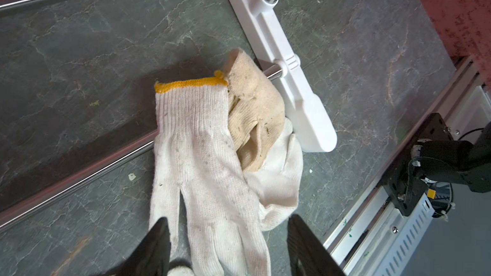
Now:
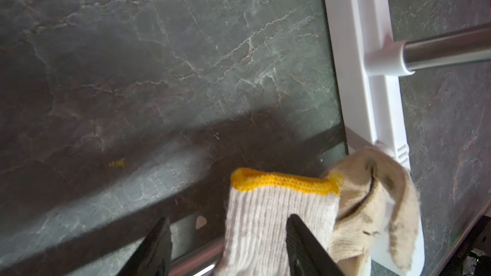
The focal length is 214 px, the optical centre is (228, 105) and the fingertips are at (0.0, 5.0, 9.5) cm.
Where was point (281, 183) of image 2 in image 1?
[185, 84]
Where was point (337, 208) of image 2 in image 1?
[226, 93]
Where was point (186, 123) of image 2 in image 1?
[133, 75]
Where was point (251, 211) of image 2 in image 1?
[168, 102]
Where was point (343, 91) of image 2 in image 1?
[248, 35]
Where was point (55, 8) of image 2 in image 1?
[43, 25]
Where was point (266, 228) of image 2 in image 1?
[180, 110]
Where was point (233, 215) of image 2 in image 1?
[159, 107]
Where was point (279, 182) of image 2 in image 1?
[183, 83]
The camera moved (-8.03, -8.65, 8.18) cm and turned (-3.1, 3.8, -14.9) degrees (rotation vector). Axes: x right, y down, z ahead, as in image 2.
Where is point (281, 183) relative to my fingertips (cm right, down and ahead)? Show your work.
In image 1: (185, 84)
Lens distortion: small
Corrected for the turn = (185, 84) rotated by (3.1, -3.8, 14.9) degrees = (178, 59)
Disparity in y = 59 - 183 = -124 px
Pixels from centre = 59 - 105 = -46 px
Depth = (focal length * move down - pixels from centre * move ahead) / disparity = (214 * (-8.65) - (-46) * 8.18) / (-124) = (-1851.1 - (-376.28)) / (-124) = -1474.82 / (-124) = 11.9 cm
Right of the camera ≈ 3.0 cm
Down from the camera ≈ 4.1 cm
Offset = (right, down, depth) - fingertips = (3.0, 4.1, 11.9) - (0.0, 5.0, 9.5) = (3.0, -0.9, 2.4) cm
Between the fingers? no
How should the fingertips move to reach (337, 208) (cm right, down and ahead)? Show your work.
In image 1: (226, 93)
Lens distortion: small
Corrected for the turn = (226, 93) rotated by (3.1, -3.8, 14.9) degrees = (217, 79)
Disparity in y = 79 - 208 = -129 px
Pixels from centre = 79 - 105 = -26 px
Depth = (focal length * move down - pixels from centre * move ahead) / disparity = (214 * (-8.65) - (-26) * 8.18) / (-129) = (-1851.1 - (-212.68)) / (-129) = -1638.42 / (-129) = 12.7 cm
Right of the camera ≈ 6.4 cm
Down from the camera ≈ 5.7 cm
Offset = (right, down, depth) - fingertips = (6.4, 5.7, 12.7) - (0.0, 5.0, 9.5) = (6.4, 0.7, 3.2) cm
Between the fingers? no
